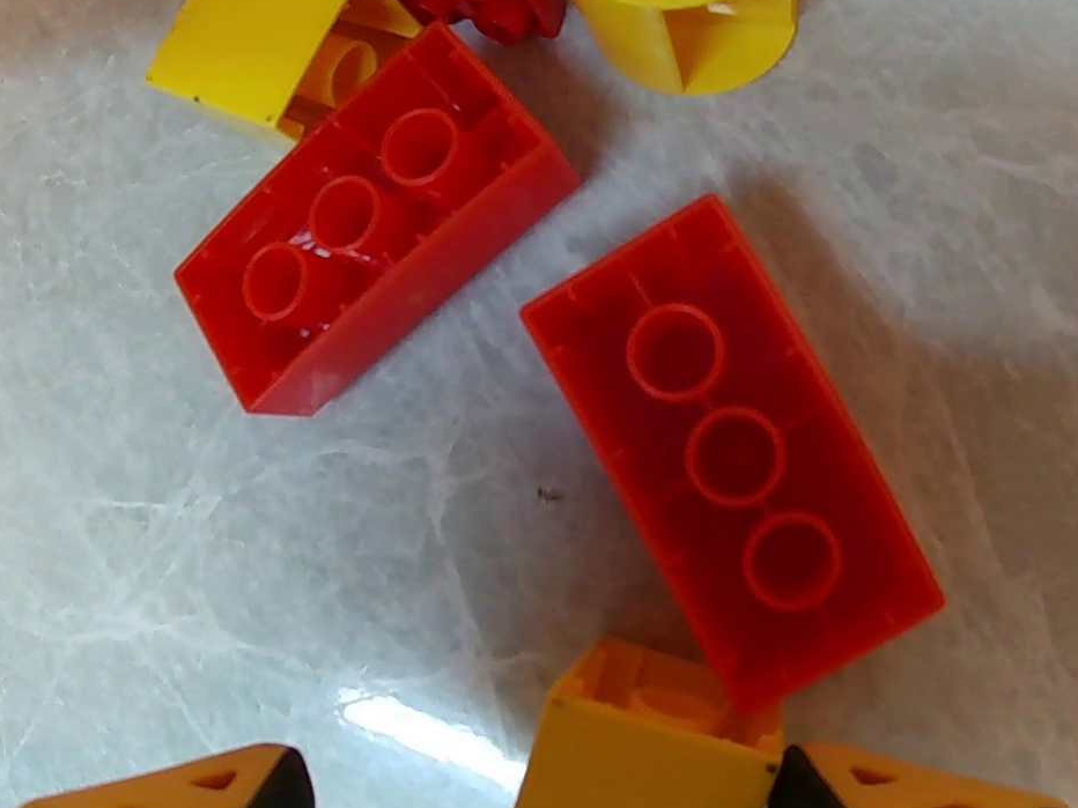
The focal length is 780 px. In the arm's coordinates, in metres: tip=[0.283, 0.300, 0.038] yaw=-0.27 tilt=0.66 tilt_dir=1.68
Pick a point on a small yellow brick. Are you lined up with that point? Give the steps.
Small yellow brick: at (637, 781)
Spot straight below the gripper: (543, 758)
Gap right in the image ≈ 0.012 m
Gap up in the image ≈ -0.002 m
Image right, in the arm's axes = (cos(yaw), sin(yaw)) = (cos(-0.27), sin(-0.27)) = (0.964, -0.267)
Image up, in the arm's axes = (-sin(yaw), cos(yaw)) = (0.267, 0.964)
Move = gap right · image right + gap up · image up = 0.012 · (0.964, -0.267) + (-0.002) · (0.267, 0.964) = (0.011, -0.005) m
Target = tip + move = (0.283, 0.300) + (0.011, -0.005) = (0.294, 0.295) m
Distance to move = √(0.011² + (-0.005)²) = 0.012 m
Lined up (within 0.02 m)? 0.012 < 0.02, so yes
